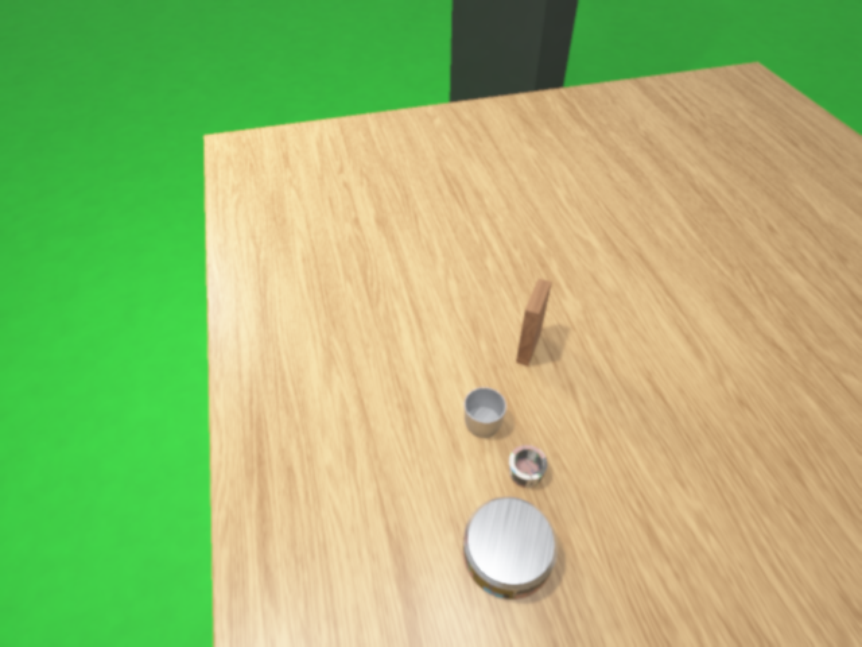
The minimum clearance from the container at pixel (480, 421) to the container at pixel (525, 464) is 3.2 centimeters.
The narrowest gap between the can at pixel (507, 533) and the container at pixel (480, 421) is 7.9 centimeters.
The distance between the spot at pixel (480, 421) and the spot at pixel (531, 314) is 12.8 centimeters.
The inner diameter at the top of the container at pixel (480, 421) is 4.2 centimeters.
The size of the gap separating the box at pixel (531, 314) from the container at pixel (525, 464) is 12.0 centimeters.
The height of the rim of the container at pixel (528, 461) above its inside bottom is 2.1 centimeters.
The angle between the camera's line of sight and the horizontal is 48°.
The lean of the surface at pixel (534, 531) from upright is 90°.
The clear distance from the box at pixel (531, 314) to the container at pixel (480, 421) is 7.3 centimeters.
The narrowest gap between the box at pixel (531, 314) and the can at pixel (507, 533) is 18.3 centimeters.
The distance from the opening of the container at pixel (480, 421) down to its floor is 3.3 centimeters.
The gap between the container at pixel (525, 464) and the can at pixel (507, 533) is 2.6 centimeters.
